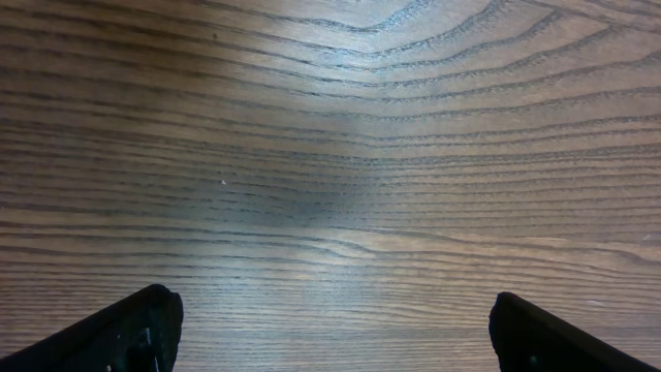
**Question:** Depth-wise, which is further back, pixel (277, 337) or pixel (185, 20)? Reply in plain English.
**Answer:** As for pixel (277, 337) and pixel (185, 20), the farther away is pixel (277, 337).

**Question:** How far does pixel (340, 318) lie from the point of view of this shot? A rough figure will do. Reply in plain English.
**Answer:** The scene depth at pixel (340, 318) is 20cm.

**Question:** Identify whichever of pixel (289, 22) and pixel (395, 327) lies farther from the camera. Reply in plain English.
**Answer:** Comparing how far pixel (289, 22) and pixel (395, 327) are from the camera, the farther is pixel (395, 327).

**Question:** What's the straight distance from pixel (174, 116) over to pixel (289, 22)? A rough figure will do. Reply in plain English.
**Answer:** The actual distance between pixel (174, 116) and pixel (289, 22) is close to 6cm.

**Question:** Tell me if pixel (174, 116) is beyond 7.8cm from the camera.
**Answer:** Yes

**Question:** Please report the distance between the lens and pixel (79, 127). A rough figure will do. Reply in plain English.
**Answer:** In camera coordinates, pixel (79, 127) has a depth of 14cm.

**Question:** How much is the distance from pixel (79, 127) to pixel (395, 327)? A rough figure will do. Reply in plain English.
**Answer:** Measured point to point, pixel (79, 127) and pixel (395, 327) are 20cm apart.

